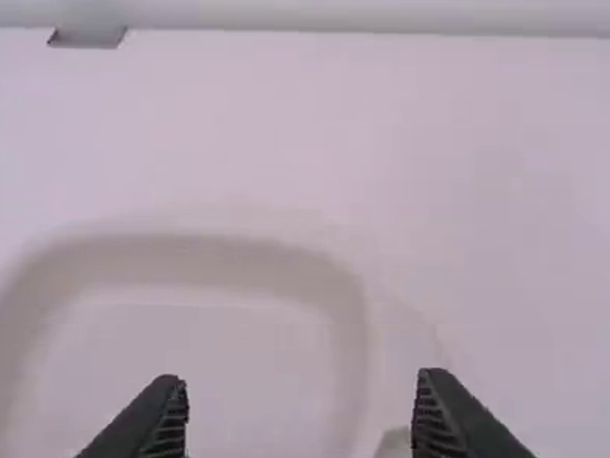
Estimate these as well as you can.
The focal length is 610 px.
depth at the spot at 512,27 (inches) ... 20.6
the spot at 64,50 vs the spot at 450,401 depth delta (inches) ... 16.8
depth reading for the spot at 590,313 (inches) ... 13.0
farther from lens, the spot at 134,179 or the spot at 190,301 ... spot at 134,179
